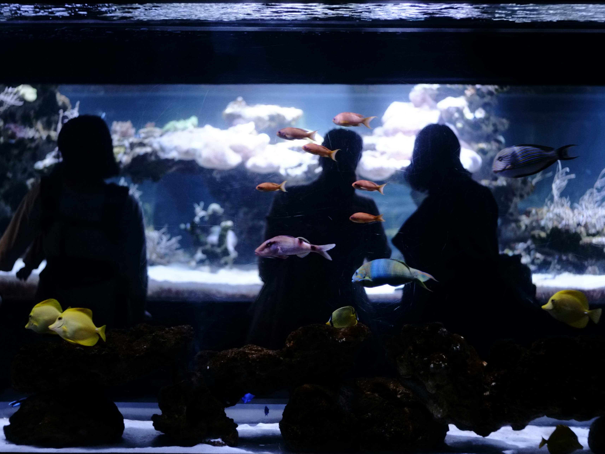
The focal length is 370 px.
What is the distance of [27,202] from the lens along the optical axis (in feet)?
12.3

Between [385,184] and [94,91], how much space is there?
10.4ft

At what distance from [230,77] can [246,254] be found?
6.04 ft

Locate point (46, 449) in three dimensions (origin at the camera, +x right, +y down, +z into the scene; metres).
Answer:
(-1.92, 1.67, 2.70)

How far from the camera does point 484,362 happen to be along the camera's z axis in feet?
9.94

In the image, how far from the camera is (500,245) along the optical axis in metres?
3.85

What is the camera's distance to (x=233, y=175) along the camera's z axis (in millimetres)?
3734

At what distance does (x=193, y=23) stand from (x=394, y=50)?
2.03m

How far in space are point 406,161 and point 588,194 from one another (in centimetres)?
194

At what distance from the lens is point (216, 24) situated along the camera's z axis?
11.8ft

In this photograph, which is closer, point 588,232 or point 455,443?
point 455,443

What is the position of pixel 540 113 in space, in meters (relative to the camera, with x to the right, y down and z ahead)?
(2.49, -1.19, 3.98)

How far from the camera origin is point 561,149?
3414mm

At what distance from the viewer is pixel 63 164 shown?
377 centimetres

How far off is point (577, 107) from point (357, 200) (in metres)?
2.56

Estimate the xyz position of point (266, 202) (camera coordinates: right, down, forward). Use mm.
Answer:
(-363, -249, 3729)

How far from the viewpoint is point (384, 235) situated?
377cm

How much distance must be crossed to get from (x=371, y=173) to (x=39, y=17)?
11.5 ft

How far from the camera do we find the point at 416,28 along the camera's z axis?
3702 millimetres

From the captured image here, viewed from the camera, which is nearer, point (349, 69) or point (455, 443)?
point (455, 443)
